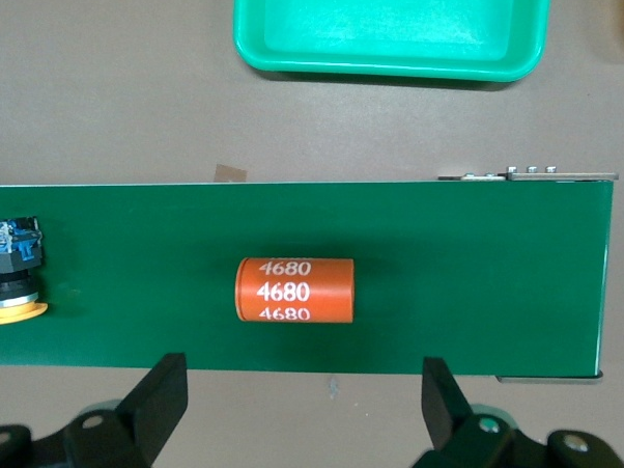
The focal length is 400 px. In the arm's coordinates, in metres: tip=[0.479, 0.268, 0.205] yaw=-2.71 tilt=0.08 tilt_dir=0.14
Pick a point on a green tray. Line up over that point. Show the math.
Green tray: at (452, 24)
Spot straight below the gripper: (326, 303)
Gap right in the picture ≈ 0.101 m
Gap up in the picture ≈ 0.208 m
Picture right, in the arm's axes = (cos(yaw), sin(yaw)) = (cos(-2.71), sin(-2.71)) = (-0.908, -0.418)
Picture up, in the arm's axes = (-sin(yaw), cos(yaw)) = (0.418, -0.908)
Move = gap right · picture right + gap up · picture up = 0.101 · (-0.908, -0.418) + 0.208 · (0.418, -0.908) = (-0.005, -0.231) m
New position = tip + move = (0.479, 0.268) + (-0.005, -0.231) = (0.474, 0.037) m
Length of the move = √((-0.005)² + (-0.231)²) = 0.231 m
Lined up already (within 0.02 m)? 0.231 ≥ 0.02, so no
